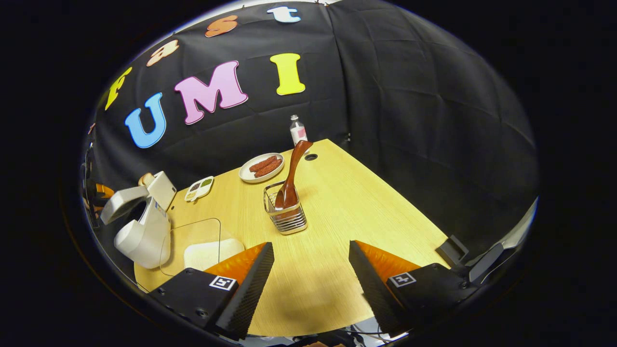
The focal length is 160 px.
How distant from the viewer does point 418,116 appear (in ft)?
1.748

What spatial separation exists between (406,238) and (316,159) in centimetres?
48.4

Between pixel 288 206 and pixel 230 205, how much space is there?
291 mm

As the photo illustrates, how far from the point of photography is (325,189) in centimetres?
46.8

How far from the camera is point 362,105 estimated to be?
0.812 m

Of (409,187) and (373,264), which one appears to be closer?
(373,264)

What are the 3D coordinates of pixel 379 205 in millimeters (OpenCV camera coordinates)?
(185, 81, 371)

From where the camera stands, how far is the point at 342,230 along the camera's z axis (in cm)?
33.1

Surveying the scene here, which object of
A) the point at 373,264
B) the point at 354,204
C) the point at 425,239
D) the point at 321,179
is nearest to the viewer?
the point at 373,264

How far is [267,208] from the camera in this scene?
1.036ft

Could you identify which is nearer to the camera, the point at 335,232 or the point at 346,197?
the point at 335,232

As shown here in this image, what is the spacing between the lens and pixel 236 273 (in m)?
0.081

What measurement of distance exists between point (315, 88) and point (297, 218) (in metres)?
0.837

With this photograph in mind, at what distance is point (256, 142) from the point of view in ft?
2.627

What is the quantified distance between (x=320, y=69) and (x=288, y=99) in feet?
1.040

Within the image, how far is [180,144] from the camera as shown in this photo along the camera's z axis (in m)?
0.603

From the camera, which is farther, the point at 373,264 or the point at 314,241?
the point at 314,241

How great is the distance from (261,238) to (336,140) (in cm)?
86.8

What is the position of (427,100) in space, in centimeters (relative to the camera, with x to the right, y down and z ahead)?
(51.8, -38.8, 44.1)

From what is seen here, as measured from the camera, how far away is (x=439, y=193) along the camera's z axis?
1.851 ft

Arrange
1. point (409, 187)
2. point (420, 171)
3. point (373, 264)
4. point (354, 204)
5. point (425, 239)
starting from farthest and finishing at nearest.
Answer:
point (409, 187) > point (420, 171) > point (354, 204) > point (425, 239) > point (373, 264)

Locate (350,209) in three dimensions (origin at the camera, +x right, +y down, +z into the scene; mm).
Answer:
(107, 93, 381)

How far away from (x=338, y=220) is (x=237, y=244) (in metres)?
0.267
